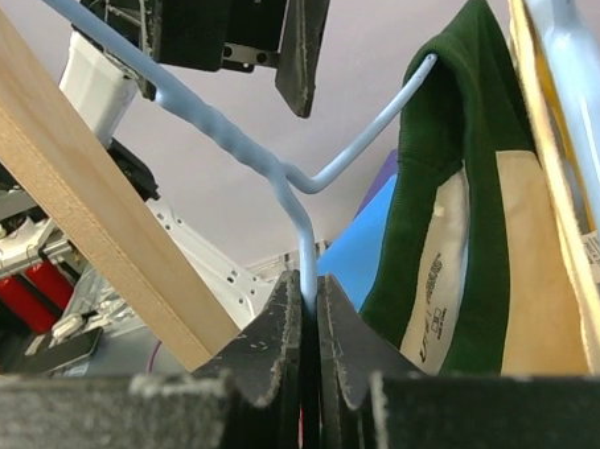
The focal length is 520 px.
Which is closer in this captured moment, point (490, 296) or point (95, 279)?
point (490, 296)

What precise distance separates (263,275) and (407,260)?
2.443 feet

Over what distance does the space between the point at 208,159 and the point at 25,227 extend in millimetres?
835

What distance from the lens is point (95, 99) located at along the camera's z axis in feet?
1.45

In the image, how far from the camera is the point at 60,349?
1.00 m

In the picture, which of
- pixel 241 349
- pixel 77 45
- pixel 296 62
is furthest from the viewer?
pixel 77 45

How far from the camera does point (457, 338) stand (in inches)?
8.09

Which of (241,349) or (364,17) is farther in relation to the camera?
(364,17)

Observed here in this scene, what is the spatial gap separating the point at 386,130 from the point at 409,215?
63.3 cm

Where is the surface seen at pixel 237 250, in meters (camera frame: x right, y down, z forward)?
(-0.116, 0.047, 0.968)

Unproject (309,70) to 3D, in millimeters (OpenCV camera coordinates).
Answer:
(4, -67, 224)

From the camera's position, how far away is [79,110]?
459 millimetres

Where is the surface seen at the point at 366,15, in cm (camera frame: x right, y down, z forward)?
(9.5, -29.8, 72.4)

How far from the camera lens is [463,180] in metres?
0.22

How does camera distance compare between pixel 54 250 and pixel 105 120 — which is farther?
pixel 54 250

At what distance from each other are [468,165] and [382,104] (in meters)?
0.61

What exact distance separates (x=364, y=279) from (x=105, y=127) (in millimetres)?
404

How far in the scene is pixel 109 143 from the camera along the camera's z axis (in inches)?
19.54

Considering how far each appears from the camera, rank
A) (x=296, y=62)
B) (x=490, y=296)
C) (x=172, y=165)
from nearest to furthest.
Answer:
(x=490, y=296) → (x=296, y=62) → (x=172, y=165)

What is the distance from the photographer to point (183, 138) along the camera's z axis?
837 mm

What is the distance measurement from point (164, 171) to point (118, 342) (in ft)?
1.09

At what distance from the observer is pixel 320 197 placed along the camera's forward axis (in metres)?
0.89

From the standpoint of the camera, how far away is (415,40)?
29.33 inches
